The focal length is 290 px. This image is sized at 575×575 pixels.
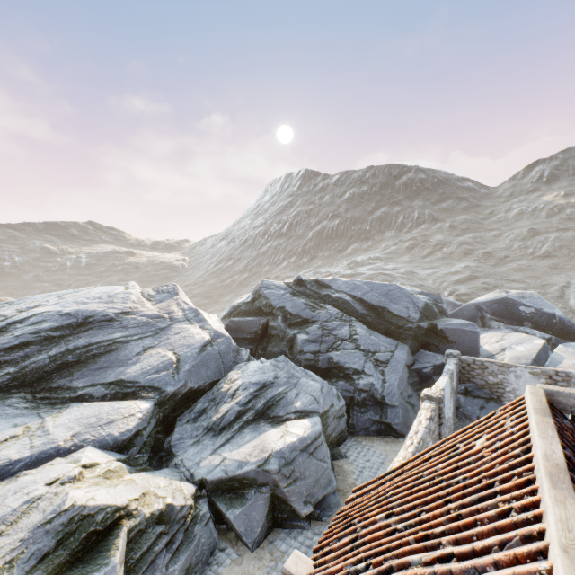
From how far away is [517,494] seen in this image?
2865mm

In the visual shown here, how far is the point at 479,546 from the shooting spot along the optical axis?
261 centimetres

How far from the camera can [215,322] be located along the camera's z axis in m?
16.5

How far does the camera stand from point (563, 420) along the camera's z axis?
4.15 metres

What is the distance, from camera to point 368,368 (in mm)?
14812

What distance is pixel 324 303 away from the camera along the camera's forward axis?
65.6 ft

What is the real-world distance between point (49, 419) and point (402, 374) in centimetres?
1479

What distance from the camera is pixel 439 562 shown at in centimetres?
283

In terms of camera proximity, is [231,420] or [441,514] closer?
[441,514]

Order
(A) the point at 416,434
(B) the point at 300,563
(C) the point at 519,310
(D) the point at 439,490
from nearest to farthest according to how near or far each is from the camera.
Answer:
(D) the point at 439,490 < (B) the point at 300,563 < (A) the point at 416,434 < (C) the point at 519,310

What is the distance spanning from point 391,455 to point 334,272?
44.5 metres

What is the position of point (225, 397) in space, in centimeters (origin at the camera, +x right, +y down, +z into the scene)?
(-265, 473, 1236)

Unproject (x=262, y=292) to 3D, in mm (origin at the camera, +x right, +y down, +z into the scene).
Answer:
(-1772, 354, 20625)

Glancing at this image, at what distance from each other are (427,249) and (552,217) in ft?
91.6

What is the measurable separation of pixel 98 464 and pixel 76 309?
380 inches

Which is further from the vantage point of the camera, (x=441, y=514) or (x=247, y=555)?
(x=247, y=555)

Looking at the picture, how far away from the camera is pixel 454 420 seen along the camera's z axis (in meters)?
14.1

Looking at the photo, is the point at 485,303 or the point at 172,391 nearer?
the point at 172,391

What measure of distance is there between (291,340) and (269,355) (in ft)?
7.64

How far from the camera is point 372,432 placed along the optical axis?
1368 centimetres

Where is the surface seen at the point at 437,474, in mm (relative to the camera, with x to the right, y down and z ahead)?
(2266, 2820, 4328)

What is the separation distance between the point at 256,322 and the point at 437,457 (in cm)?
1511

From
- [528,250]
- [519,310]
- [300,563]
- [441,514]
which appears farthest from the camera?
[528,250]
